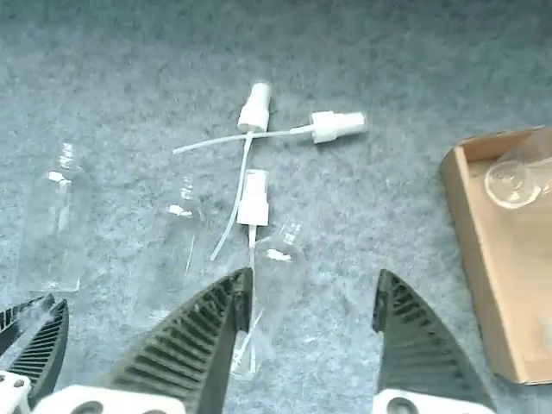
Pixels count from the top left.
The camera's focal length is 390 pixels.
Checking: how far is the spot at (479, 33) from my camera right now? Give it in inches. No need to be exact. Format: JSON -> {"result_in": 13}
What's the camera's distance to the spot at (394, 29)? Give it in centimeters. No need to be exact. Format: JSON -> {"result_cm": 33}
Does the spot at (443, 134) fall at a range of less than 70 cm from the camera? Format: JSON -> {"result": true}
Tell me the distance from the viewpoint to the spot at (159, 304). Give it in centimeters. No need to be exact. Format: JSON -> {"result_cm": 29}
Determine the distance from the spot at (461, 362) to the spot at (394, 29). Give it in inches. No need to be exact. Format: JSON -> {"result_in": 12}
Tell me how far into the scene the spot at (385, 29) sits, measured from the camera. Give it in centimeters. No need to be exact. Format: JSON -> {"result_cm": 33}
